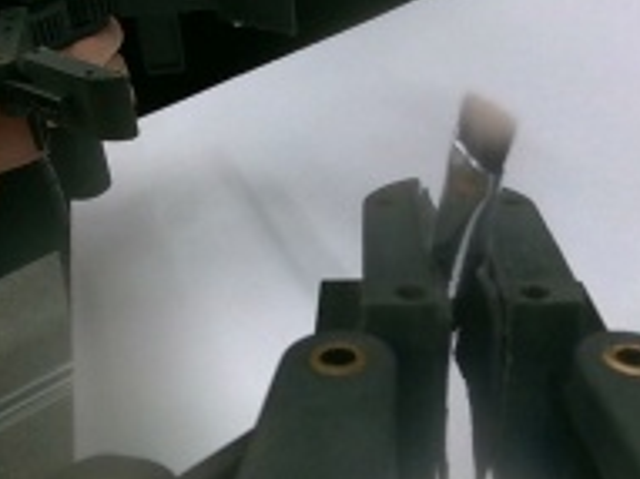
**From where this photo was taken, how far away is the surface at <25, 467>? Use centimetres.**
127 cm

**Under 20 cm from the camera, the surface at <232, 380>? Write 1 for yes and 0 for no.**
0

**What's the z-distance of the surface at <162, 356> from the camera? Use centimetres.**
33 cm

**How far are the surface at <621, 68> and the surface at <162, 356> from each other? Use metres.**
0.28 m

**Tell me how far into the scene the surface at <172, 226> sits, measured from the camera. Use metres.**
0.41 m

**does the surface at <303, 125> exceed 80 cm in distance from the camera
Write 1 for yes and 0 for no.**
0

